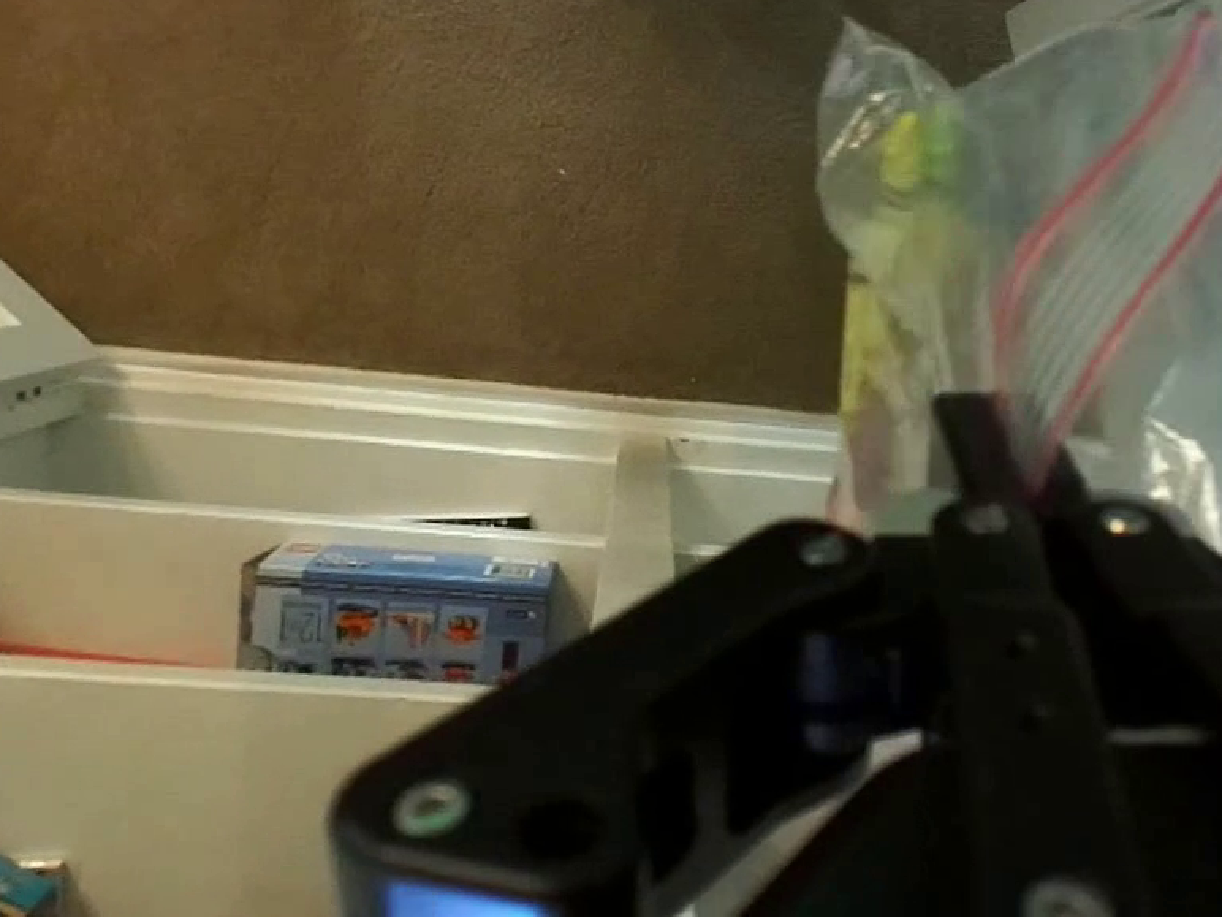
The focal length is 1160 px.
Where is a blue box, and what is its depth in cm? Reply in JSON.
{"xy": [356, 610], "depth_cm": 77.8}
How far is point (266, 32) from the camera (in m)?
1.191
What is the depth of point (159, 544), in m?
0.825
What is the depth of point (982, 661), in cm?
9.6
